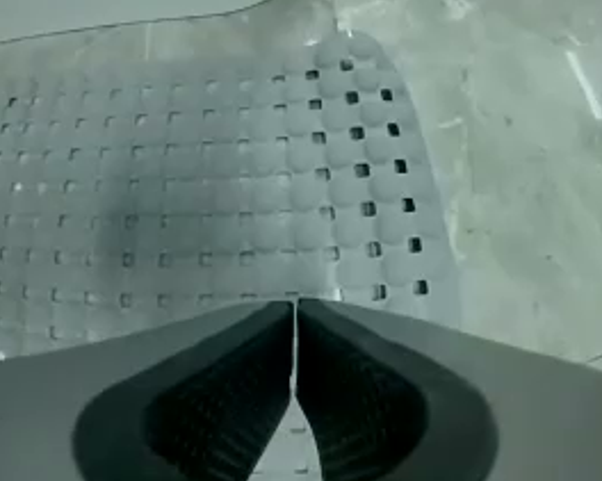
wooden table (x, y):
no wooden table in this image
depth of the spot at 204,169:
24.1 cm
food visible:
no
measured depth of the mat @ 96,194:
23.8 cm
